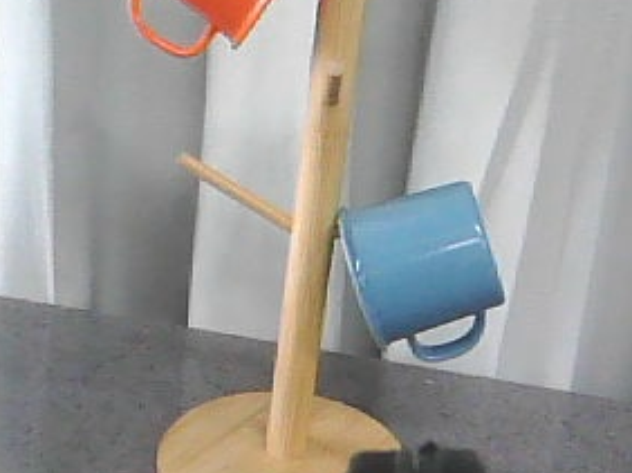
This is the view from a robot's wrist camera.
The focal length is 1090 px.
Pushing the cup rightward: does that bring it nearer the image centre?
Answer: no
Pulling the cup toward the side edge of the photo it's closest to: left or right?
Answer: right
